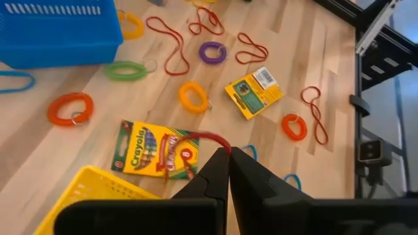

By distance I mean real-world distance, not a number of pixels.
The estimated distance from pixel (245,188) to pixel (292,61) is 0.461 metres.
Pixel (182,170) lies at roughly 0.294 metres from the camera.
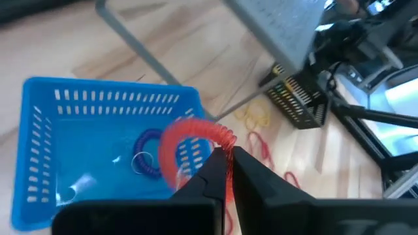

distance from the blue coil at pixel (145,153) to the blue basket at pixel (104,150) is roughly 0.042 metres
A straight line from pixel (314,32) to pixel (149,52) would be 0.228 metres long.
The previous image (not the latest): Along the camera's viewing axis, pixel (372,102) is 1.922 metres out.
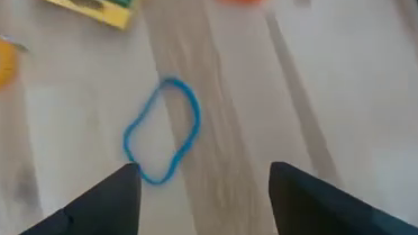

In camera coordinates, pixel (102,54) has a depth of 0.237 metres.
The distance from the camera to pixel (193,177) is 0.233 metres.
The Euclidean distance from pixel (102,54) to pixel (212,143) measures 0.094 metres.
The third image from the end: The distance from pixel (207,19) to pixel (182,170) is 0.310 metres.
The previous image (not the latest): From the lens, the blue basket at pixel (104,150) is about 0.223 metres away.
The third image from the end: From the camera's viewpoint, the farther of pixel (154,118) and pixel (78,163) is pixel (154,118).
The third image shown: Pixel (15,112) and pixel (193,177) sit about 0.118 metres from each other.
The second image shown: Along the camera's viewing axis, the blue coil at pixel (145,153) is 0.242 metres out.
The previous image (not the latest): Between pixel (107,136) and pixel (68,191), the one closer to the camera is pixel (68,191).
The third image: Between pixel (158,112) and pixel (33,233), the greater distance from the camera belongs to pixel (158,112).
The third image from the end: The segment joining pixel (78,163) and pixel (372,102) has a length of 2.353 metres.
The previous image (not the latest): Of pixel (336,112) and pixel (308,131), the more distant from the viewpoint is pixel (336,112).
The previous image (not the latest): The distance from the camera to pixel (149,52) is 0.306 metres.
